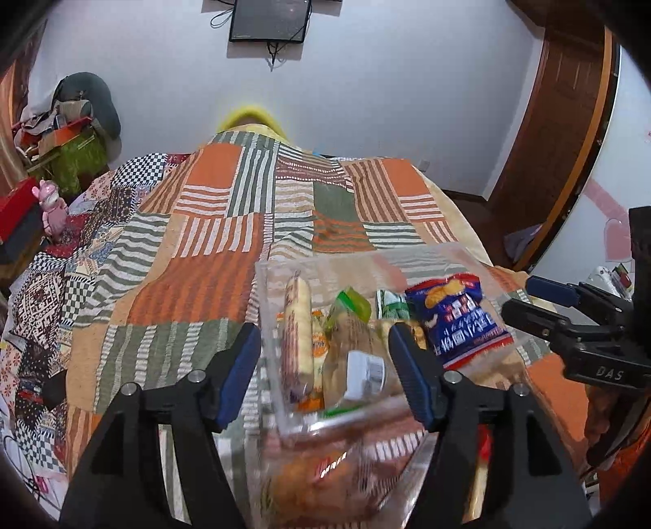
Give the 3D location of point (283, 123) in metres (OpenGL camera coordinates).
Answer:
(-0.261, 0.833, -1.315)

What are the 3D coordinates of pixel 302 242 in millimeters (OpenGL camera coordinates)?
(-42, 36, -424)

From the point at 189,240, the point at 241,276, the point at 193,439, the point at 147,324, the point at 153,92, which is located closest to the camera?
the point at 193,439

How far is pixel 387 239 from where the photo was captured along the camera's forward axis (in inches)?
19.53

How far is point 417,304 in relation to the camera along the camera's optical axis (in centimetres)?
24.3

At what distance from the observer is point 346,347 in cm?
17.9

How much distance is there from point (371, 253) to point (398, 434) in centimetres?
26.5

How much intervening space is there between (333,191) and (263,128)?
0.39 m

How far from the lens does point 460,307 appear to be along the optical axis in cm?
20.6

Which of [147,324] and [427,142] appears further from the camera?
[427,142]

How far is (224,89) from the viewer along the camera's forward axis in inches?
41.81

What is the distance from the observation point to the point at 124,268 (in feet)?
1.08

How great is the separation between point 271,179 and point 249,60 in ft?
3.46

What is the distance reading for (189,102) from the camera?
3.445 ft

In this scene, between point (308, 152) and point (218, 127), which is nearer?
point (308, 152)

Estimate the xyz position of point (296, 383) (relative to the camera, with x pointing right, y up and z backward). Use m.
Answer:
(-0.021, -0.083, -0.157)

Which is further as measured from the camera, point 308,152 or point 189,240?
point 308,152

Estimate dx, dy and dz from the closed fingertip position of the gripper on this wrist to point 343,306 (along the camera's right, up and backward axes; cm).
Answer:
(1.4, -0.2, -8.3)

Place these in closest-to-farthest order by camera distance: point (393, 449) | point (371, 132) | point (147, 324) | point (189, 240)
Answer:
point (393, 449)
point (147, 324)
point (189, 240)
point (371, 132)

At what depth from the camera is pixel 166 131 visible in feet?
3.67

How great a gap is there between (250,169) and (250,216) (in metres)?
0.18

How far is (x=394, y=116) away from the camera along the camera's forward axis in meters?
1.40

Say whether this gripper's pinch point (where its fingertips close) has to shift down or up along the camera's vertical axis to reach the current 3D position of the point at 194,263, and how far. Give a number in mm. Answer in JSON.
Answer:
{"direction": "up", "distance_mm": 34}

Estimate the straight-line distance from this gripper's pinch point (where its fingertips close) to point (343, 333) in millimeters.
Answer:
67

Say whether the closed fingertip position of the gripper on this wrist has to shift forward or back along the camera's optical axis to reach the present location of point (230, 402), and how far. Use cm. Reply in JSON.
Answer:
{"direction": "back", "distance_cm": 6.3}

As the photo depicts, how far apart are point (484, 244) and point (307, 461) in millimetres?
1839

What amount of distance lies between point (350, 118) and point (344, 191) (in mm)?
1084
